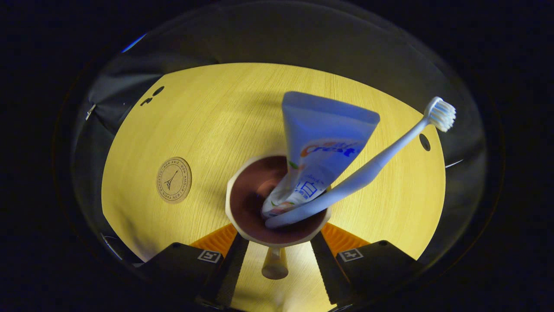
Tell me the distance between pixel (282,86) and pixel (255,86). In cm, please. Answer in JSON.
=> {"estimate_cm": 5.7}
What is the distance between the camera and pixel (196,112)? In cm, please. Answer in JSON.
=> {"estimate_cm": 23.6}
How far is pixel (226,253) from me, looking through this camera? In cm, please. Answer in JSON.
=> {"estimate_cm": 7.2}
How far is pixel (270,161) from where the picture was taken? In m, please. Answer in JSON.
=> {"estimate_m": 0.110}
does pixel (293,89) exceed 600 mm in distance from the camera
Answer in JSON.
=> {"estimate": false}
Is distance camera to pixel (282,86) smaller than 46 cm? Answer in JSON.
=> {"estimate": true}
